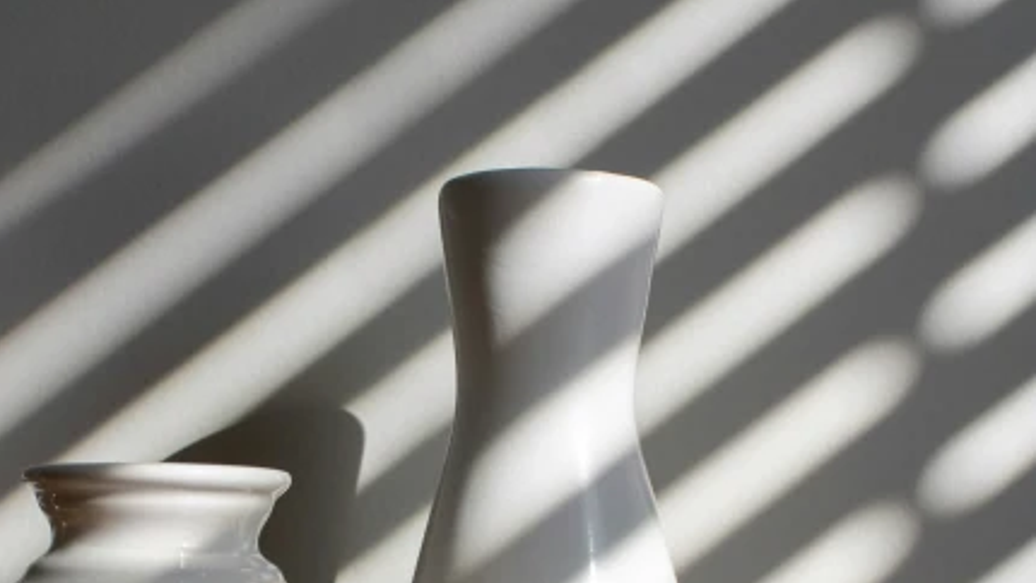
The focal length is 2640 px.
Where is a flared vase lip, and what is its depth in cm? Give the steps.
Pixel: (160, 478)
Opposite edges: (25, 475), (290, 480)
Size in the image = √((290 − 25)² + (480 − 475)²) = 265 px
Real size ≈ 6.9 cm
Depth = focal length × real size ÷ size in the image = 2640 × 6.9 ÷ 265 = 68.7 cm
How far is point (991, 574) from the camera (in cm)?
83.7
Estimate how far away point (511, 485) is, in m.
0.74
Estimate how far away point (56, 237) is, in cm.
83.1
